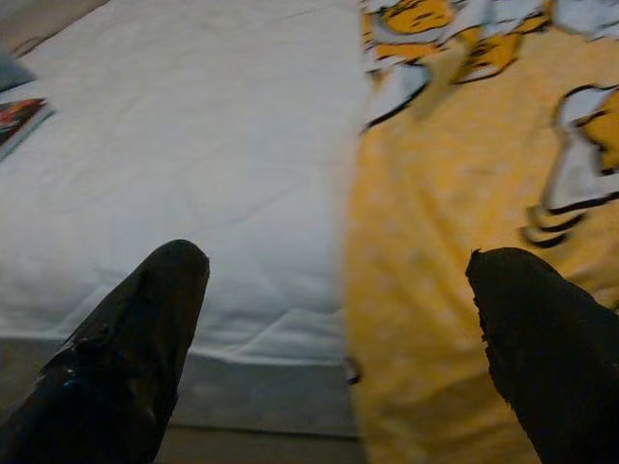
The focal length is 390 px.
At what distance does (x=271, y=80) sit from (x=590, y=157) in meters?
0.387

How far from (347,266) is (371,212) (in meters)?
0.048

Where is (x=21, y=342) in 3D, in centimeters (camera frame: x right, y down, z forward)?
(-29.5, 11.7, 40.4)

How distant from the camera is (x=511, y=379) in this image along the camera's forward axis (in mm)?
81

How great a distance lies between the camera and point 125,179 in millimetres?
430

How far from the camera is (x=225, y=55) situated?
63.3cm

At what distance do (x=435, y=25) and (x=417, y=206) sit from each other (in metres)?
0.373

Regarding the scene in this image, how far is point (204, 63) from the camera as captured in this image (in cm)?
62.3

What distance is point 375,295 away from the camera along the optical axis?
1.022 feet

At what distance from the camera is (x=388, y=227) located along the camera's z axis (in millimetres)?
307

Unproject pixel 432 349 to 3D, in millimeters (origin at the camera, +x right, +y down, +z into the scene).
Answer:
(100, 96, 310)

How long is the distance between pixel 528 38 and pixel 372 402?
0.458 m

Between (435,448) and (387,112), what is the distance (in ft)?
1.078

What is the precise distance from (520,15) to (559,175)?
1.088 ft

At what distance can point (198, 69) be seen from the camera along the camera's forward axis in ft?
2.002

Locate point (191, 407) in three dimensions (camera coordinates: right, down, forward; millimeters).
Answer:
(-143, 219, 480)

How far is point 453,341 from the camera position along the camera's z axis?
0.992 ft

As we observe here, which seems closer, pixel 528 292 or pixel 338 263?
pixel 528 292

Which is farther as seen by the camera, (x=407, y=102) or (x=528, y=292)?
(x=407, y=102)

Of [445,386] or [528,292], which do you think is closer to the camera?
[528,292]

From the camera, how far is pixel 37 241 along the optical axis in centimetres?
39.6
